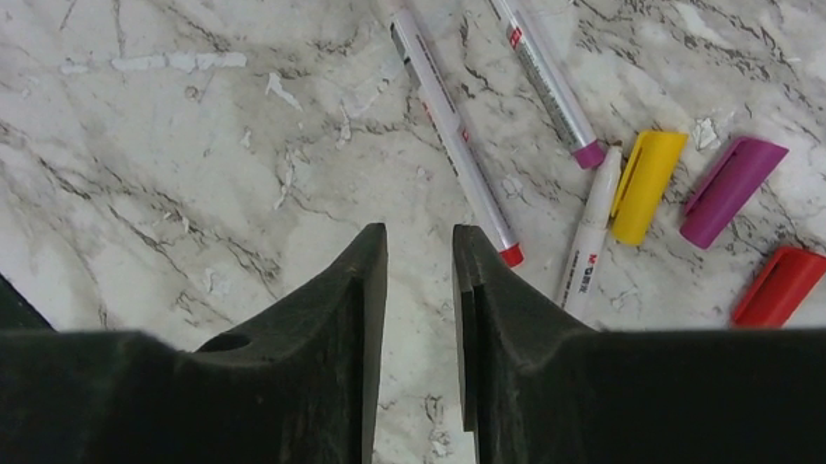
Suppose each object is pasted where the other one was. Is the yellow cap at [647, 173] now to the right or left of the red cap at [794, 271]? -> right
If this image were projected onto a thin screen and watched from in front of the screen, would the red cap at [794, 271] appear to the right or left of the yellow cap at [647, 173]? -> right
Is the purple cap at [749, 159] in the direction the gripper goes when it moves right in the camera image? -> yes
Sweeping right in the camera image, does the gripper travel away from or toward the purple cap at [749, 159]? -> toward
